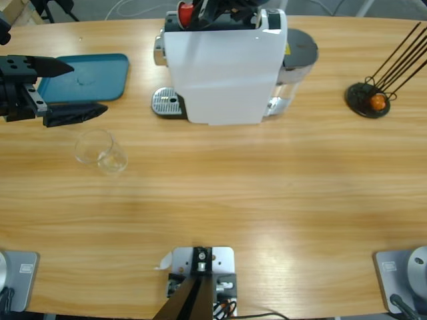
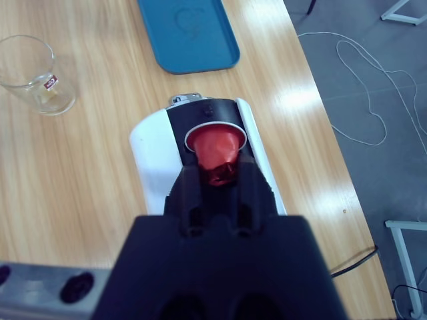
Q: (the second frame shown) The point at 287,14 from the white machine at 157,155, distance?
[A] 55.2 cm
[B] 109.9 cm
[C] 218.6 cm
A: [A] 55.2 cm
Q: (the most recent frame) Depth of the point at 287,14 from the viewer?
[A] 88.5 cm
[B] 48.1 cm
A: [B] 48.1 cm
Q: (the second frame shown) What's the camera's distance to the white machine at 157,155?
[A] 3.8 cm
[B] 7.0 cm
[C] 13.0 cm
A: [C] 13.0 cm
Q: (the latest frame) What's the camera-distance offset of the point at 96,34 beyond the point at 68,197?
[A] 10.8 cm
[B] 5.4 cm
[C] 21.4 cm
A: [B] 5.4 cm
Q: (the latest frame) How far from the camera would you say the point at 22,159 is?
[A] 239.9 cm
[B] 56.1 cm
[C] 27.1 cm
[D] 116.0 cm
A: [C] 27.1 cm
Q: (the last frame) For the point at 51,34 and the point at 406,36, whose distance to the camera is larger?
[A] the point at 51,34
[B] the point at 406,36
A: [B] the point at 406,36
